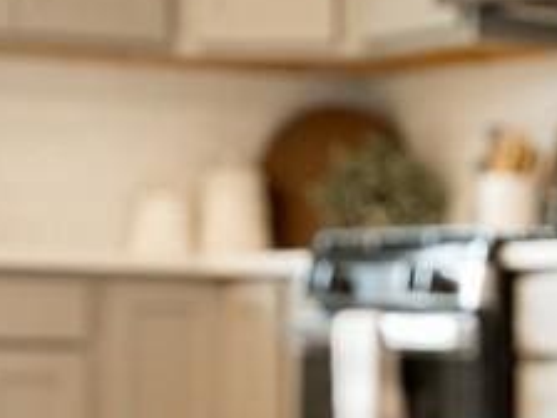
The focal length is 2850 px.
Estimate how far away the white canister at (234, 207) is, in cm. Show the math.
Opposite edges: (232, 166), (232, 258)
Real span: about 21.7 cm
Apparent span = 258 - 166 = 92 px
Depth = focal length * real span / apparent span = 2850 * 21.7 / 92 = 672.2 cm
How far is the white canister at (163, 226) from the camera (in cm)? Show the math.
Opposite edges: (159, 189), (159, 264)
Real span: about 17.7 cm
Apparent span = 264 - 189 = 75 px
Depth = focal length * real span / apparent span = 2850 * 17.7 / 75 = 672.6 cm
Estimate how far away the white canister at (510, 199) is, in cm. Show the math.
Opposite edges: (506, 171), (506, 235)
Real span: about 13.7 cm
Apparent span = 235 - 171 = 64 px
Depth = focal length * real span / apparent span = 2850 * 13.7 / 64 = 610.1 cm
